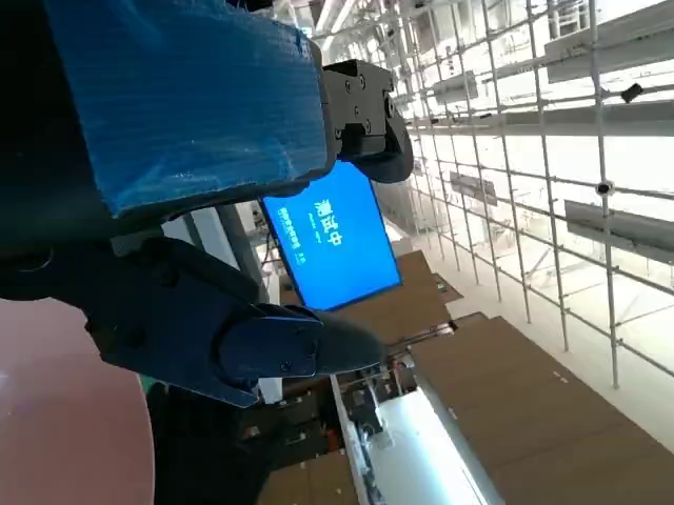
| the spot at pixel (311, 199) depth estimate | 1.31 meters. |
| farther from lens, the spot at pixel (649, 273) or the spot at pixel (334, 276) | The spot at pixel (649, 273). |
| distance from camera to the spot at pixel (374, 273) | 1.43 meters. |
